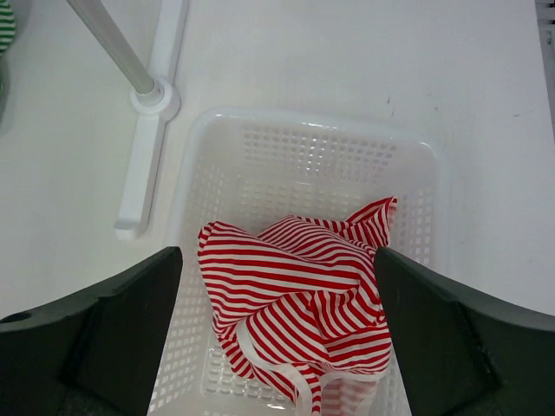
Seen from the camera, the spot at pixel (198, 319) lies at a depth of 0.375 m.
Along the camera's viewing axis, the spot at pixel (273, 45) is 0.474 m out.
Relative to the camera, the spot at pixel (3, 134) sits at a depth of 0.440 m.
